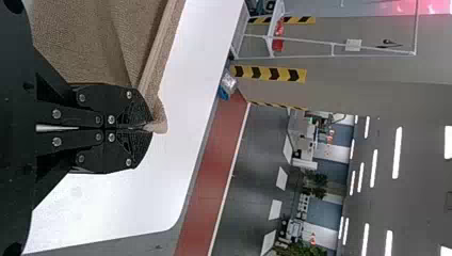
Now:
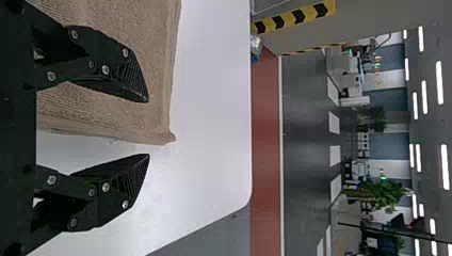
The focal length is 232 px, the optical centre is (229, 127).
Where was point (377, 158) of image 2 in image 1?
[312, 222]
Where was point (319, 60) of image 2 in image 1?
[283, 117]
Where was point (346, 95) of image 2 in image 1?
[299, 156]
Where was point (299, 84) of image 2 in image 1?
[259, 133]
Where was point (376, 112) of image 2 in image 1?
[320, 179]
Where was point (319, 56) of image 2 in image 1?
[284, 114]
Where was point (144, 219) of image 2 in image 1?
[54, 210]
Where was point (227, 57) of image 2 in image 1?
[195, 83]
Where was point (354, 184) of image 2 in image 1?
[286, 242]
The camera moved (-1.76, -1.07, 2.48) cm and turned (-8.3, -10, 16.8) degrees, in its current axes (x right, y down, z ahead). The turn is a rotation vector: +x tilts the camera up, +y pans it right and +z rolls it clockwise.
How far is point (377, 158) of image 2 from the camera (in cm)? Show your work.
Same point in image 1: (312, 222)
Lens distortion: small
With the camera's turn undone = (312, 222) rotated by (8.3, 10, -16.8) degrees = (377, 157)
Shift in y = 157 − 158 = -1 px, too small to triangulate
Depth ≈ 1219.4 cm
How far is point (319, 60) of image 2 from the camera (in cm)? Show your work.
Same point in image 1: (283, 117)
Lens distortion: small
With the camera's turn undone = (283, 117) rotated by (8.3, 10, -16.8) degrees = (318, 59)
Shift in x = 318 − 319 = -1 px, too small to triangulate
Depth ≈ 537.6 cm
